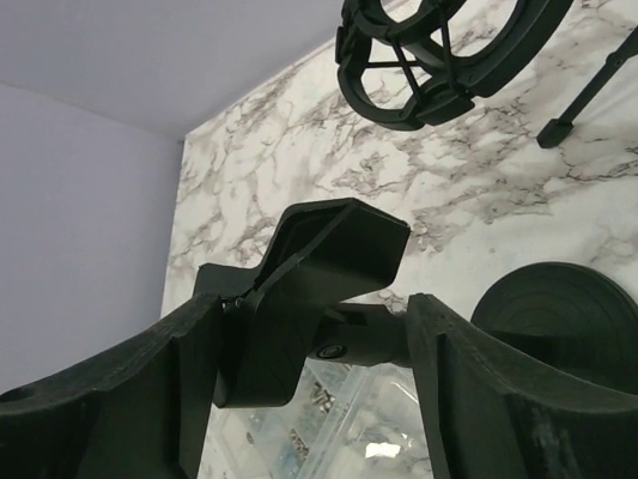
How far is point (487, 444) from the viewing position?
0.248ft

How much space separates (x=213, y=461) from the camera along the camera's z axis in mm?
559

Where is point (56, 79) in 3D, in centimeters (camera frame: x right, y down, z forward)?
(-37.4, -22.8, 68.0)

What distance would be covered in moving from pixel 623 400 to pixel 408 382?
312 millimetres

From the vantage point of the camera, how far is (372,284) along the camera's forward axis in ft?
0.435

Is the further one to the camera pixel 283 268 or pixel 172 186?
pixel 172 186

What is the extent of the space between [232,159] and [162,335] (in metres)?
0.577

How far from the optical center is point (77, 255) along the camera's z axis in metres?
0.731

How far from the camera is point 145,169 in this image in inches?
32.02

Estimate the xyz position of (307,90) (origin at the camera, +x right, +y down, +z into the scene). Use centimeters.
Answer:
(-1.4, -17.4, 55.1)

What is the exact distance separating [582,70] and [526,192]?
8.6 centimetres

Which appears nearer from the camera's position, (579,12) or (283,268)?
(283,268)

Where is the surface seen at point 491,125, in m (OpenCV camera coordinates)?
(0.130, -0.086, 0.348)

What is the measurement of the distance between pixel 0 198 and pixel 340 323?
69.2 centimetres

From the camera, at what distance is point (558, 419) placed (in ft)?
0.167

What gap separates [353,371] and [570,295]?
19.2cm

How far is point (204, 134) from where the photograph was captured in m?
0.757

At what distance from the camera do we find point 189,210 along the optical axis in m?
0.744

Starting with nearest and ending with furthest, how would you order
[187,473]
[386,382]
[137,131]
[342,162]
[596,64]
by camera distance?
[187,473]
[596,64]
[386,382]
[342,162]
[137,131]

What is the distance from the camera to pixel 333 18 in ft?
1.668

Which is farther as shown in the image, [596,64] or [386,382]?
[386,382]

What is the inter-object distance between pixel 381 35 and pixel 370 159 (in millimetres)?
297

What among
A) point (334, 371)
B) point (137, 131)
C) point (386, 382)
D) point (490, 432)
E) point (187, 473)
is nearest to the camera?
point (490, 432)
